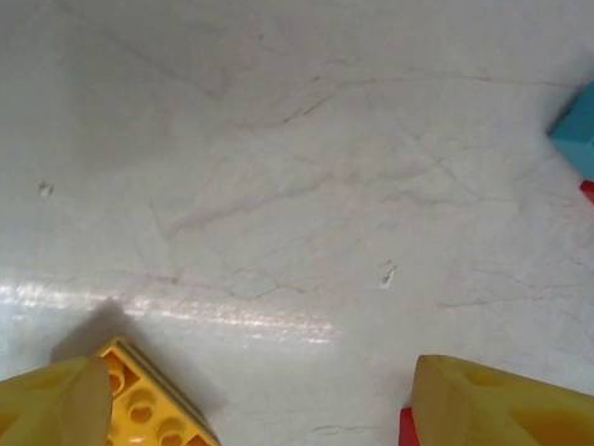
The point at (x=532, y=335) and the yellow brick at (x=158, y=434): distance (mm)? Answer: 185 millimeters.
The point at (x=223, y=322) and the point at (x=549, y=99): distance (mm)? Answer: 167 millimeters.
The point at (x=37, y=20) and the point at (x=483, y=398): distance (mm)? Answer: 149 millimeters.
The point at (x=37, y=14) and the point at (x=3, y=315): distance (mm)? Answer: 98 millimeters.
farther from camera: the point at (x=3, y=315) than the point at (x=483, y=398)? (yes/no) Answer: Yes.
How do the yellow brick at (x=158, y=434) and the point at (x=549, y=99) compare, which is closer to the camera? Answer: The yellow brick at (x=158, y=434).
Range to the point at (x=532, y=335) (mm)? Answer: 253 millimeters.
